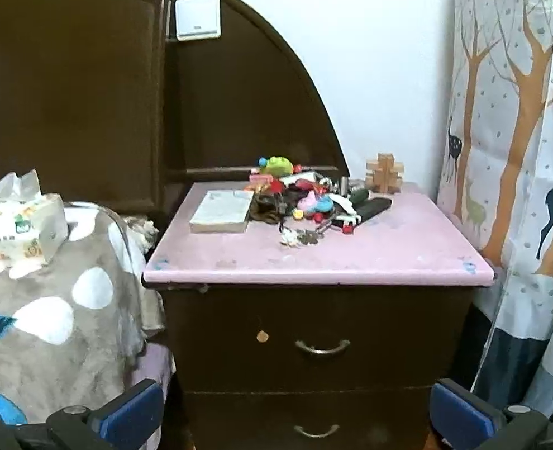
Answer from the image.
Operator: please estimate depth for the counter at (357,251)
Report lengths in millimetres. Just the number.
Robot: 566
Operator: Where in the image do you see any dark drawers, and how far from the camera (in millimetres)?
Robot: (321,344), 571 mm
